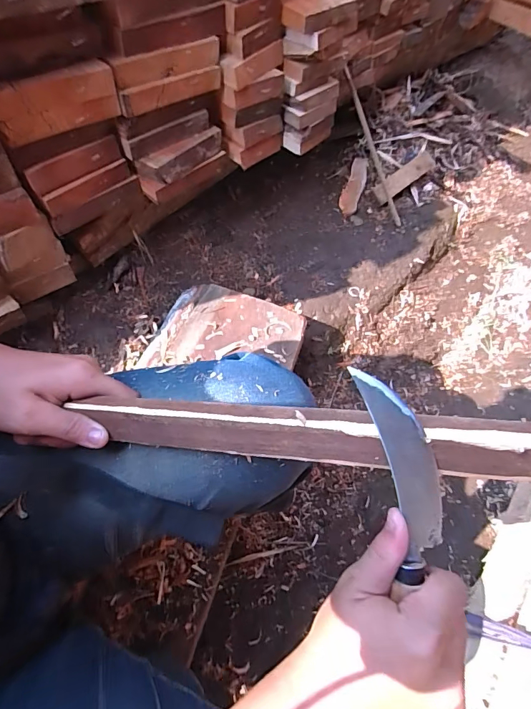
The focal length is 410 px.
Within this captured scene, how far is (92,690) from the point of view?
1.016 feet

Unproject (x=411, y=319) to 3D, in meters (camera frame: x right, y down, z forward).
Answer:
(0.403, -0.098, 1.124)

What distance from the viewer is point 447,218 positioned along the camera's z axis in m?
1.232

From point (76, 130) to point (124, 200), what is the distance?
0.176 m

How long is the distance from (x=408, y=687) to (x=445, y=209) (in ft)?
4.302

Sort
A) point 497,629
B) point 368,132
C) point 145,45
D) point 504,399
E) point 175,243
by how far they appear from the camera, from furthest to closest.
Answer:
point 368,132
point 175,243
point 504,399
point 145,45
point 497,629

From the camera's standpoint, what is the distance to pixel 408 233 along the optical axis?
1.176 meters

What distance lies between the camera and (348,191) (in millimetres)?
1228

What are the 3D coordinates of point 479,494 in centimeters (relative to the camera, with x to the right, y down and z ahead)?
(42.8, 28.0, 81.4)

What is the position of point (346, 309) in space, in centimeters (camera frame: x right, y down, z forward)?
(21.2, -11.8, 106.8)

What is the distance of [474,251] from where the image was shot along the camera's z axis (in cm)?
128.2

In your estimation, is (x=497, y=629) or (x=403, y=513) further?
(x=497, y=629)

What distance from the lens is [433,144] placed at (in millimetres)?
1333

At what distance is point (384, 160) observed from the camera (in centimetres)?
125.9

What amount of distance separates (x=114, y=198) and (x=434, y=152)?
104.7 centimetres

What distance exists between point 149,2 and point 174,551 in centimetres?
88.8

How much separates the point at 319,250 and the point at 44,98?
2.354 ft

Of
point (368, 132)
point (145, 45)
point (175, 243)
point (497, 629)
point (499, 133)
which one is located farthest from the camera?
point (499, 133)

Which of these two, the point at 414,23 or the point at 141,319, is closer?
the point at 141,319

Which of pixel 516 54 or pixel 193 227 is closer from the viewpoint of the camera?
pixel 193 227

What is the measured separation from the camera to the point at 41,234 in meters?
0.784

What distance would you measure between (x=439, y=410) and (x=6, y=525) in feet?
2.969

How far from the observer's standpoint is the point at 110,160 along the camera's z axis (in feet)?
2.634
